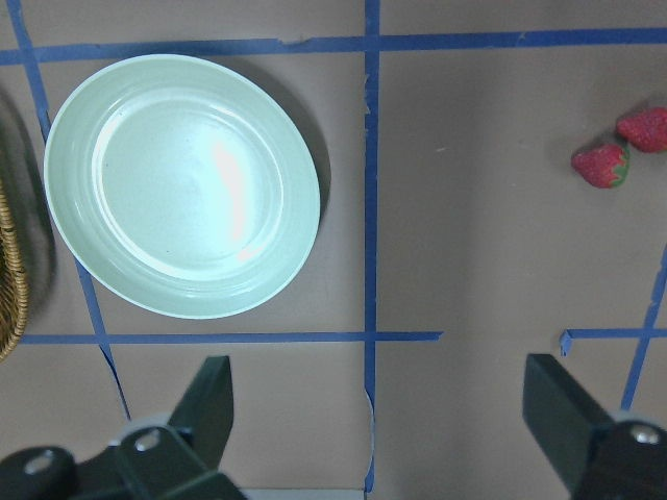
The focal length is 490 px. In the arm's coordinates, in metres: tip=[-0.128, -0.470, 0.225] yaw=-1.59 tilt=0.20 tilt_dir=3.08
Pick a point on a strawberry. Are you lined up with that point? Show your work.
Strawberry: at (602, 166)
Spot straight below the gripper: (364, 182)
Error right in the image: about 0.163 m
Error up in the image: about 0.015 m
Image right, in the arm's axes = (cos(yaw), sin(yaw)) = (cos(-1.59), sin(-1.59)) = (-0.019, -1.000)
Image up, in the arm's axes = (-sin(yaw), cos(yaw)) = (1.000, -0.019)
Move = error right * image right + error up * image up = 0.163 * (-0.019, -1.000) + 0.015 * (1.000, -0.019) = (0.012, -0.163) m
Goal = tip + move = (-0.128, -0.470) + (0.012, -0.163) = (-0.116, -0.633) m
Length of the move = sqrt(0.012^2 + (-0.163)^2) = 0.163 m
Lined up (within 0.02 m)? 0.163 >= 0.02, so no
